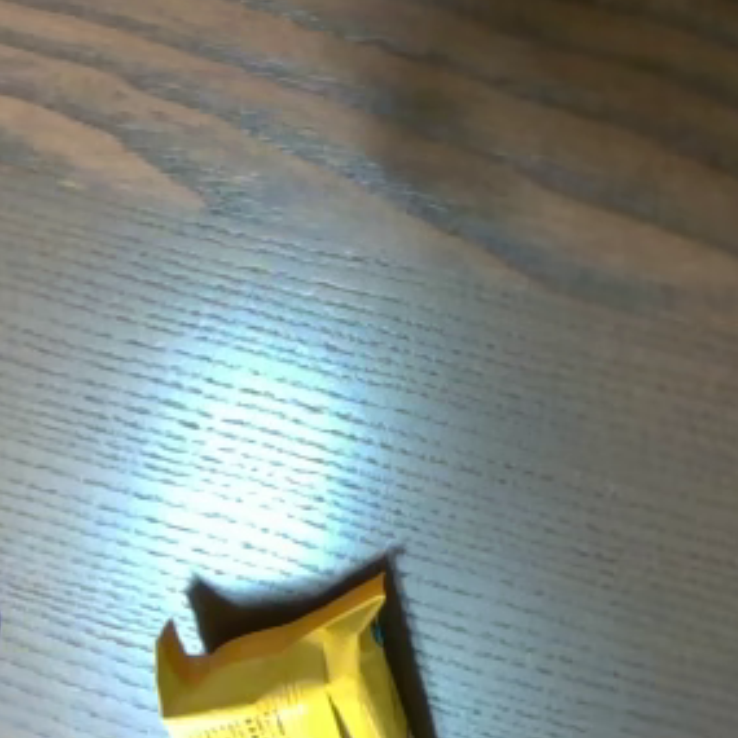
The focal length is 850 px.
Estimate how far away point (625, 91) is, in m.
0.173
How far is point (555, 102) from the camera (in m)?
0.175
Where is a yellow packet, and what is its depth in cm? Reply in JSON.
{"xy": [288, 692], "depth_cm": 18.3}
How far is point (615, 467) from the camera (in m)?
0.190
